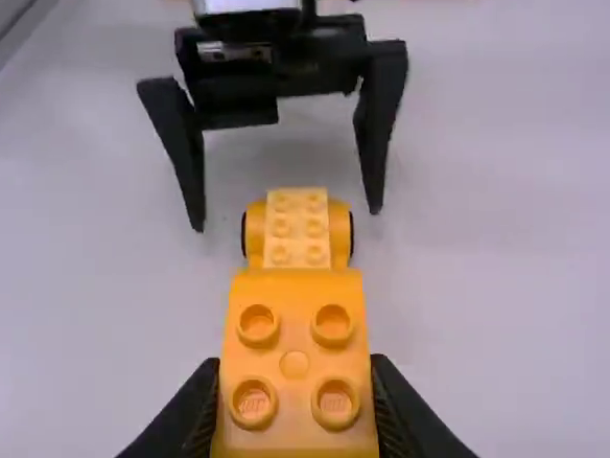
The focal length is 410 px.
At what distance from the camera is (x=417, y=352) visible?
20.7cm

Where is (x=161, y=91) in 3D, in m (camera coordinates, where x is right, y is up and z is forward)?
(-0.072, 0.068, 0.202)

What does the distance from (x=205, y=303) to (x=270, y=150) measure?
0.13m

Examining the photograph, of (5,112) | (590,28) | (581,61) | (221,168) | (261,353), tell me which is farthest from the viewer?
(590,28)

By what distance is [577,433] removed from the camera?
185 mm

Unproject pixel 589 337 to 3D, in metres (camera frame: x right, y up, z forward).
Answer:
(0.147, -0.056, 0.212)

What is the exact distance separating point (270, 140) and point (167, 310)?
0.14 metres

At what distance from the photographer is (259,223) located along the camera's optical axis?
0.22m

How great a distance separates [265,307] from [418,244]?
17.1 centimetres

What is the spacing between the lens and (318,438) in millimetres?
82

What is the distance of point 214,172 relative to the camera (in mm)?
283

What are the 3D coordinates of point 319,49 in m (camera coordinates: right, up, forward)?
(0.007, 0.092, 0.209)

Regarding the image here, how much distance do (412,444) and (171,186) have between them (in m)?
0.25

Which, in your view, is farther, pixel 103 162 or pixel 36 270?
pixel 103 162

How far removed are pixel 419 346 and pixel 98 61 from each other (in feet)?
1.19

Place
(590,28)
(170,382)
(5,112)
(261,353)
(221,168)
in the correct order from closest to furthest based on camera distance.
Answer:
(261,353) → (170,382) → (221,168) → (5,112) → (590,28)

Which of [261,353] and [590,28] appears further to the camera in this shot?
[590,28]

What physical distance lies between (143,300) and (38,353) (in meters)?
0.06

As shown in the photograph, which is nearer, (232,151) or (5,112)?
(232,151)

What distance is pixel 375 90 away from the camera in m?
0.21

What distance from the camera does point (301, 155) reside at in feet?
0.96

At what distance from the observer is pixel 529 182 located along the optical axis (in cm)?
27.8

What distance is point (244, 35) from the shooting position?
187mm
